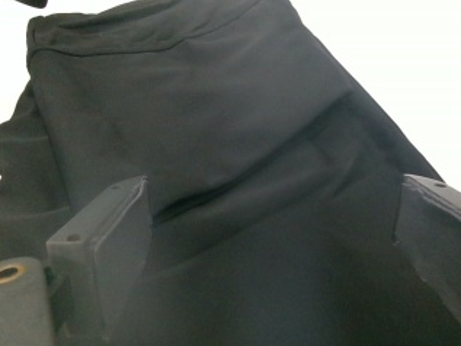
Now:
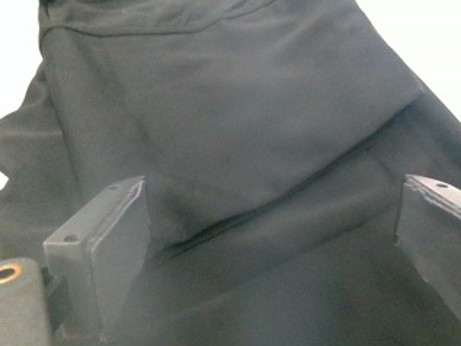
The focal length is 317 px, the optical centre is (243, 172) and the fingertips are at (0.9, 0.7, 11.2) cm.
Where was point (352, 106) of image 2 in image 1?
[293, 103]
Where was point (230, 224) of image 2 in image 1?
[192, 202]
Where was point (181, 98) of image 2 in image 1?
[152, 103]
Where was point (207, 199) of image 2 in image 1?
[170, 184]
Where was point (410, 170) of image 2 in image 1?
[344, 154]
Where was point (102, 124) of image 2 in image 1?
[82, 129]
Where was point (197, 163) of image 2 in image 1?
[166, 157]
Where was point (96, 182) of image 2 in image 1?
[78, 176]
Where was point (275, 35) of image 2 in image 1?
[232, 49]
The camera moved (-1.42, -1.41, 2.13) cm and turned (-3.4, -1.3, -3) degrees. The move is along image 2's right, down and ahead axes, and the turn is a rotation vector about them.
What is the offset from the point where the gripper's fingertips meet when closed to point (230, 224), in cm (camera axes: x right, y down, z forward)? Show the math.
Same point in image 1: (192, 202)
Lens distortion: small
With the camera's turn undone = (192, 202) rotated by (3.4, 1.3, 3) degrees = (199, 181)
Shift in y = 181 − 224 = -43 px
Pixels from centre = 181 − 172 = 9 px
Depth = (focal length × move down − pixels from centre × move ahead) ÷ shift = (317 × (-1.41) − 9 × 2.13) ÷ (-43) = (-446.97 − 19.17) ÷ (-43) = -466.14 ÷ (-43) = 10.8 cm
Right of the camera = (x − centre x) × depth ÷ focal length = (230 − 243) × 10.8 ÷ 317 = -0.4 cm
Down from the camera = (y − centre y) × depth ÷ focal length = (224 − 172) × 10.8 ÷ 317 = 1.8 cm
From the fingertips = (right, down, depth) − fingertips = (-0.4, 1.8, 10.8) − (0.9, 0.7, 11.2) = (-1.3, 1.1, -0.4) cm
Between the fingers? yes
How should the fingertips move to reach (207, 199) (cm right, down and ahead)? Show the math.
Same point in image 1: (170, 184)
Lens distortion: small
With the camera's turn undone = (170, 184) rotated by (3.4, 1.3, 3) degrees = (178, 162)
Shift in y = 162 − 199 = -37 px
Pixels from centre = 162 − 172 = -10 px
Depth = (focal length × move down − pixels from centre × move ahead) ÷ shift = (317 × (-1.41) − (-10) × 2.13) ÷ (-37) = (-446.97 − (-21.3)) ÷ (-37) = -425.67 ÷ (-37) = 11.5 cm
Right of the camera = (x − centre x) × depth ÷ focal length = (207 − 243) × 11.5 ÷ 317 = -1.3 cm
Down from the camera = (y − centre y) × depth ÷ focal length = (199 − 172) × 11.5 ÷ 317 = 1.0 cm
From the fingertips = (right, down, depth) − fingertips = (-1.3, 1.0, 11.5) − (0.9, 0.7, 11.2) = (-2.2, 0.3, 0.3) cm
Between the fingers? maybe
